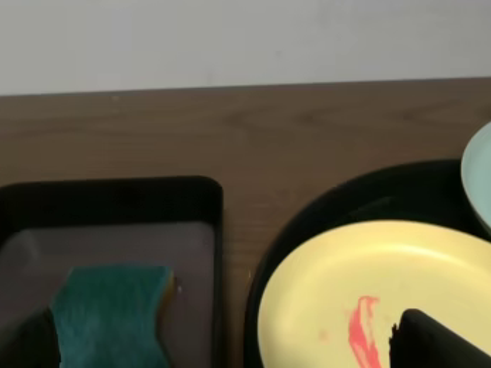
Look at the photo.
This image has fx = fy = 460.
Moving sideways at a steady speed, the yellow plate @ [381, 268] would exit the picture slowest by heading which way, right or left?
left
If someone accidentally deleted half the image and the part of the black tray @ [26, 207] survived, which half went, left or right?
right
